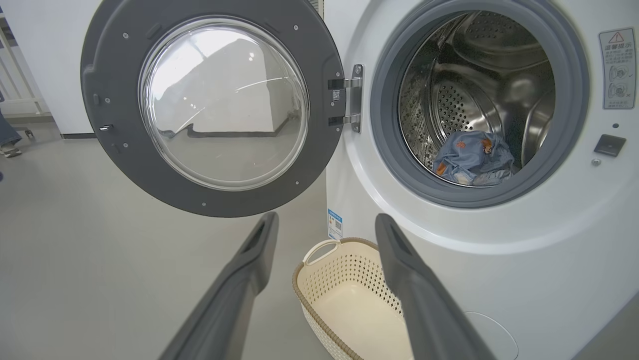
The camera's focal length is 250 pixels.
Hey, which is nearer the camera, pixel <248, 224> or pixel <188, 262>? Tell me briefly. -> Looking at pixel <248, 224> and pixel <188, 262>, what sits nearer the lens is pixel <188, 262>.
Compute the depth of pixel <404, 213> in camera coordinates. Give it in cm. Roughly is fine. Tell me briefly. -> The estimated depth of pixel <404, 213> from the camera is 53 centimeters.
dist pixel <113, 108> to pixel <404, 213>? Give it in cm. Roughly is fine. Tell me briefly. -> As the crow flies, pixel <113, 108> to pixel <404, 213> is 57 centimeters.
